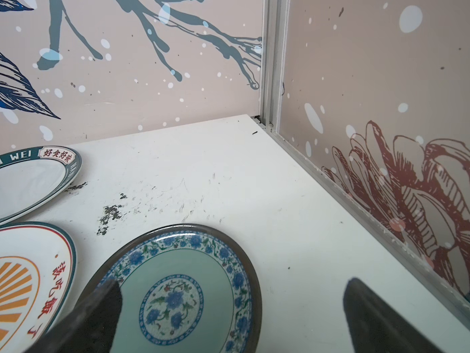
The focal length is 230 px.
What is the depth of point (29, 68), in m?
0.378
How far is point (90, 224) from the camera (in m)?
0.274
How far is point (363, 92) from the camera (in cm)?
30.2
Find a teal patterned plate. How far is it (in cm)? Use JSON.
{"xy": [187, 293], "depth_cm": 20.4}
